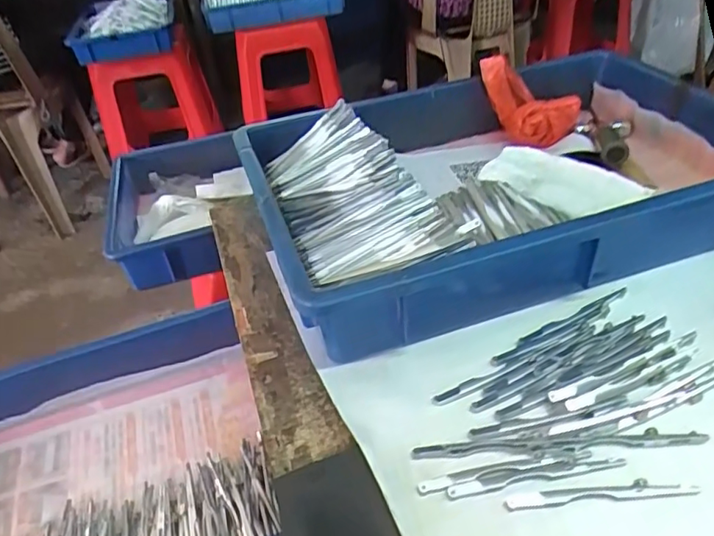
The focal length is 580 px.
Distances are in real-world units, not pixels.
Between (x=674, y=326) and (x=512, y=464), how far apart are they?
16.5 centimetres

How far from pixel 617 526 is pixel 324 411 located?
18.0cm

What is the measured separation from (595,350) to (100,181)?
2.637 meters

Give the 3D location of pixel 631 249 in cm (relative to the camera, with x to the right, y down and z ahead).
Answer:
(20.4, -1.4, 42.9)

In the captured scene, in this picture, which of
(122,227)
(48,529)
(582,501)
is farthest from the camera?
(122,227)

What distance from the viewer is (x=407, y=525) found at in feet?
0.974

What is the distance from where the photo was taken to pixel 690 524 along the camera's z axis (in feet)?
0.978

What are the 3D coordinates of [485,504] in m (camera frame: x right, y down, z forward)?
(0.071, 0.130, 0.316)

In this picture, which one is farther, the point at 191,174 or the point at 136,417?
the point at 191,174

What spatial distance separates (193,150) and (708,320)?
772mm

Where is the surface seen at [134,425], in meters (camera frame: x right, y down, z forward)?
(-0.235, 0.166, 0.609)

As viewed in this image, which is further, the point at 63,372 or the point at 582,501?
the point at 63,372

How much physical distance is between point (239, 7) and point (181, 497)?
4.825ft

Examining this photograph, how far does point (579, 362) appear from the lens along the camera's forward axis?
38.0cm

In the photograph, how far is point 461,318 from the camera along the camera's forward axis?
41.9 centimetres

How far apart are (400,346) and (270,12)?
1.326 m

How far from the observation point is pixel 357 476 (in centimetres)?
31.9

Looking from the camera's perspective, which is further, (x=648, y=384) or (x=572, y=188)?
(x=572, y=188)

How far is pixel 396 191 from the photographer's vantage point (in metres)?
0.441

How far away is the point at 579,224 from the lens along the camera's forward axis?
382 millimetres

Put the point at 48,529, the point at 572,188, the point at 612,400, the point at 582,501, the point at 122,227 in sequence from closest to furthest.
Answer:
the point at 582,501 < the point at 612,400 < the point at 572,188 < the point at 48,529 < the point at 122,227

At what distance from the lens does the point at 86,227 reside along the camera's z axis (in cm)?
226.3

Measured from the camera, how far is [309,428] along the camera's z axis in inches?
14.53
